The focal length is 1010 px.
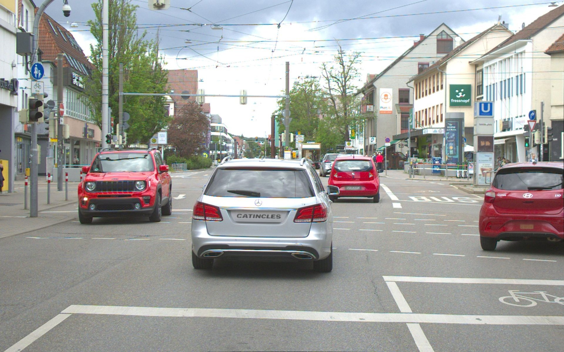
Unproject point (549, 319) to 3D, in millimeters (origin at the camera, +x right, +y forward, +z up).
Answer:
(2664, 9963, -1442)

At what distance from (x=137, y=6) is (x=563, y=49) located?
3137 centimetres

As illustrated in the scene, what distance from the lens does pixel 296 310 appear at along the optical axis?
10.0 m

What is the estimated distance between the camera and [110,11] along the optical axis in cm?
7586

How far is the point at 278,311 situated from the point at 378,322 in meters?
1.06

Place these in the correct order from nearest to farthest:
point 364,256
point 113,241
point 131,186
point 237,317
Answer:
point 237,317
point 364,256
point 113,241
point 131,186

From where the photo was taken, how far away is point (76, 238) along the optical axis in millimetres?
18602

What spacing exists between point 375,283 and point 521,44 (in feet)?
223

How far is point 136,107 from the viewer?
7469cm

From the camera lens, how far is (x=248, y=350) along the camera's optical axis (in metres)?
7.99

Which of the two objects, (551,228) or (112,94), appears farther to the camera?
(112,94)

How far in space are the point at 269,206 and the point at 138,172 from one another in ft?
37.1

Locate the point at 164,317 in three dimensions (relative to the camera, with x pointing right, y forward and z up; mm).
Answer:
(-1089, 9529, -1364)

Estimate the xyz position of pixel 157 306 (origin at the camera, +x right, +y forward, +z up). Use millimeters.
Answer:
(-1239, 10179, -1348)

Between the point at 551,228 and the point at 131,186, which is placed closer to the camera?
the point at 551,228

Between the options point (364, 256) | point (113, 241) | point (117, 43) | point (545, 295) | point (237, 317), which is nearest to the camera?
point (237, 317)

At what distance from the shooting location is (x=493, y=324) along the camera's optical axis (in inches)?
376

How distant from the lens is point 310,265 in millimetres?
11967

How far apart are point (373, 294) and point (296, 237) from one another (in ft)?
3.79

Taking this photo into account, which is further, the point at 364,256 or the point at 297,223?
the point at 364,256

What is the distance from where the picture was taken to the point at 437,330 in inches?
360

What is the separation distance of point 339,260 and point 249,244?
10.7 feet

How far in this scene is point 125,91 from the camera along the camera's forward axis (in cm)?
7418
